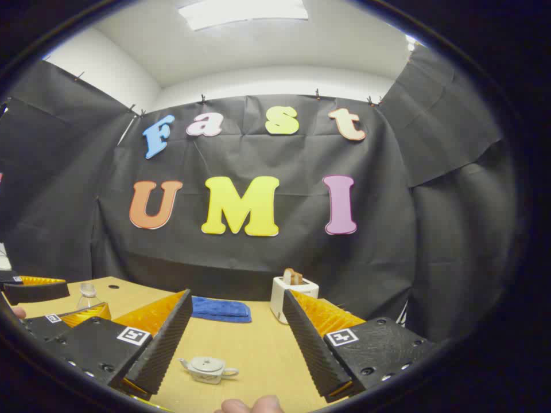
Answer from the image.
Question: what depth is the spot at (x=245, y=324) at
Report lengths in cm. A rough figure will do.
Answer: Around 49 centimetres.

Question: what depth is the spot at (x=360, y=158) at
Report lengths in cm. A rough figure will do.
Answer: Around 89 centimetres.

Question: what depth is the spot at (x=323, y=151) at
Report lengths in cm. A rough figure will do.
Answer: Around 92 centimetres.

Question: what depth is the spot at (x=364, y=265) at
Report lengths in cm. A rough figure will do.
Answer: Around 75 centimetres.

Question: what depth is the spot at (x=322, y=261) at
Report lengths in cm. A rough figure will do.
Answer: Around 77 centimetres.

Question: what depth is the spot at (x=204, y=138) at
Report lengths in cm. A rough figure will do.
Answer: Around 95 centimetres.

